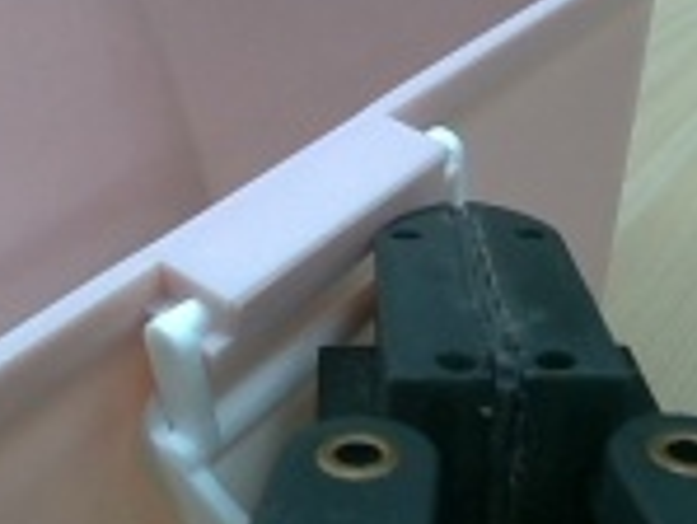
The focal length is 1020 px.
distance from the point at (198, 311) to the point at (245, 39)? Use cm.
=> 17.6
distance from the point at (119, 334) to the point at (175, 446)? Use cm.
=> 1.1
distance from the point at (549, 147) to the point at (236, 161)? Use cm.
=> 14.7
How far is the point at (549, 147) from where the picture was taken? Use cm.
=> 14.5
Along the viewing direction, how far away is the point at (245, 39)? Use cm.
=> 25.3
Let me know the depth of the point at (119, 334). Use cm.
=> 8.8
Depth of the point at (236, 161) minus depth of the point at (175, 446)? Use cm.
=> 18.9
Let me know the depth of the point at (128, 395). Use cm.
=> 9.2
